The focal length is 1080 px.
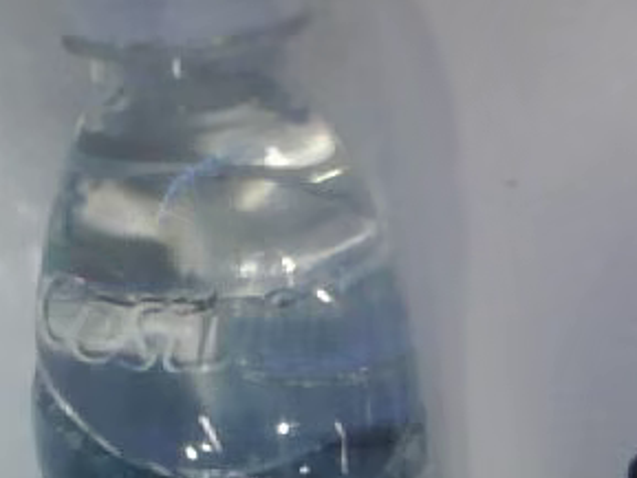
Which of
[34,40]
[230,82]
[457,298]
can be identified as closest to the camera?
[230,82]

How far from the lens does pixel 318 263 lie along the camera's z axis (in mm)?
148

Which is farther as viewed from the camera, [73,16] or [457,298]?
[457,298]

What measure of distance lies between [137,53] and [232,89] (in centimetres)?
1.3

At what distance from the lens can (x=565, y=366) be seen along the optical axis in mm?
204

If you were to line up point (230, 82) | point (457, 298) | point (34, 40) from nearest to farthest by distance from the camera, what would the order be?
point (230, 82) < point (34, 40) < point (457, 298)

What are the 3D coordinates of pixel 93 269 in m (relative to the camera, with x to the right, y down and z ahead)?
(-0.030, 0.004, 0.143)

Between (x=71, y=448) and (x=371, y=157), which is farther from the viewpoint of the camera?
(x=371, y=157)

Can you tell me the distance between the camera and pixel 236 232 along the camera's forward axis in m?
0.14

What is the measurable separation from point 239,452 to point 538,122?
80 mm

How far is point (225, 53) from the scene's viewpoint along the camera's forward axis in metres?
0.13

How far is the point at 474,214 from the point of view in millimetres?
190

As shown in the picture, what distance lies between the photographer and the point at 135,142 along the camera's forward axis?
0.14 metres

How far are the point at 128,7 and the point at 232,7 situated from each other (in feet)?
0.04

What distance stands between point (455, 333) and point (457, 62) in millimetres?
50

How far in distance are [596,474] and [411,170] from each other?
7.5 cm

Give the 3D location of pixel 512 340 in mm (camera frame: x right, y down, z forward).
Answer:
(35, 19, 201)

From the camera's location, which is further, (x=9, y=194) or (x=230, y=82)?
(x=9, y=194)

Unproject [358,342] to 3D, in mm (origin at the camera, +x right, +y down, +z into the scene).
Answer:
(5, 14, 151)

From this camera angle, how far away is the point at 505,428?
208mm

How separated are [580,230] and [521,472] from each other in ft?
0.17

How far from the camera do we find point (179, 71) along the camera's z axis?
134 mm

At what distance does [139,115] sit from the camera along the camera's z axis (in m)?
0.14
